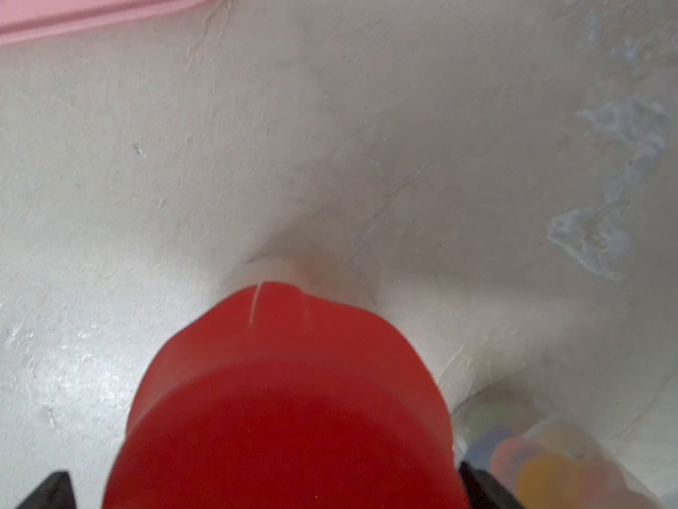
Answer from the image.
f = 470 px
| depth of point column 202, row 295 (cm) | 17.7 |
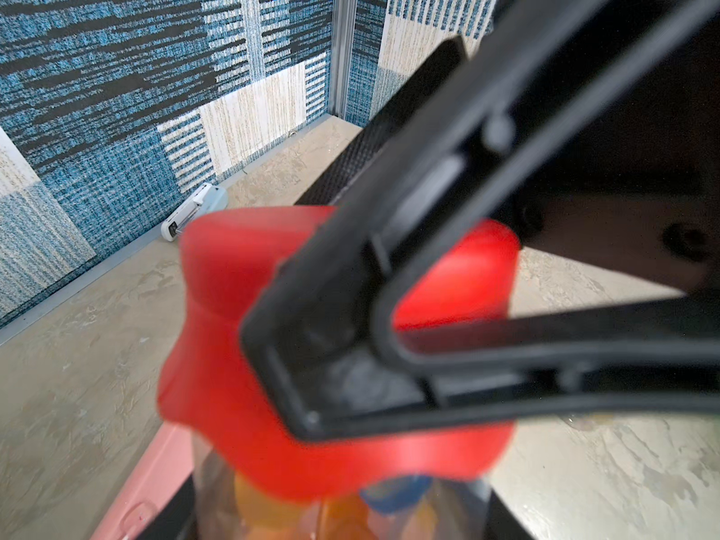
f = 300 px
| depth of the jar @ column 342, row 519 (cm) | 6.1 |
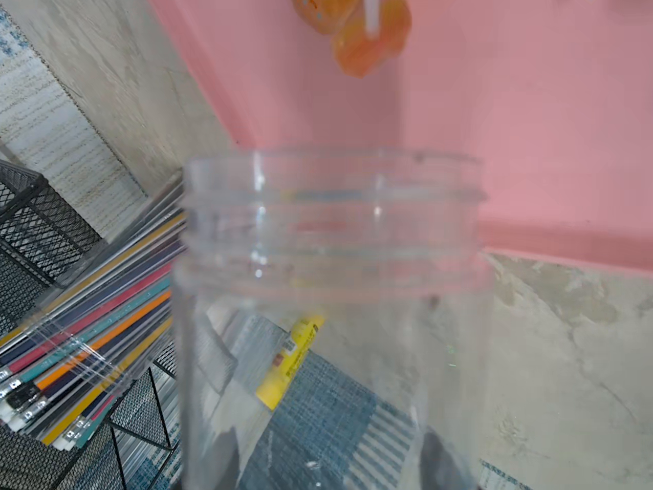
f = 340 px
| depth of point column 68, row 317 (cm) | 21.2 |
